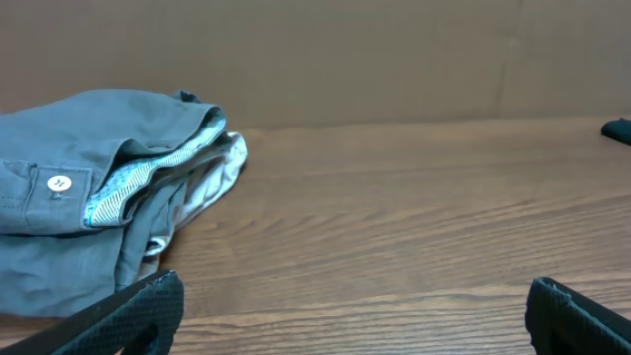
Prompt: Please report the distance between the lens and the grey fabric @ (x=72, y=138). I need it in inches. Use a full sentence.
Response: The camera is separated from the grey fabric @ (x=72, y=138) by 13.8 inches.

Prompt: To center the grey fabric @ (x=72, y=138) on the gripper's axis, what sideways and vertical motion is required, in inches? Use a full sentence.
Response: To line the gripper up with the grey fabric @ (x=72, y=138) in its own frame, it should move 11.0 inches left and 2.4 inches down.

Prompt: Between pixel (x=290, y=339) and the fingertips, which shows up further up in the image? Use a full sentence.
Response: In the image, the fingertips appear further up.

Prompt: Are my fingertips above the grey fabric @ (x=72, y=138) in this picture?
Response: No.

